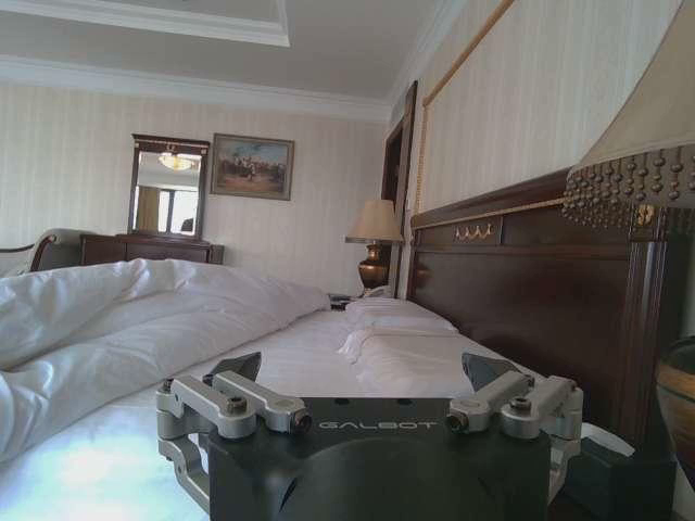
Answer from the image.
**Question:** Looking at this photo, is the spot at <431, 161> farther from the camera than the spot at <510, 46>? Yes or no?
**Answer:** Yes.

**Question:** Is the gap between the camera and the spot at <294, 206> smaller than 6 m? Yes or no?
**Answer:** Yes.

**Question:** Distance from the spot at <213, 72> to the spot at <415, 358>? Use a full sentence.
**Answer:** distance from the spot at <415, 358> to the spot at <213, 72> is roughly 3.73 m

**Question:** How far from the spot at <510, 46> is the spot at <294, 206>? Use a full sentence.
**Answer:** The segment joining the spot at <294, 206> and the spot at <510, 46> has a length of 2.90 m.

**Question:** Distance from camera to the spot at <213, 72>: does it exceed 8 m? Yes or no?
**Answer:** No.

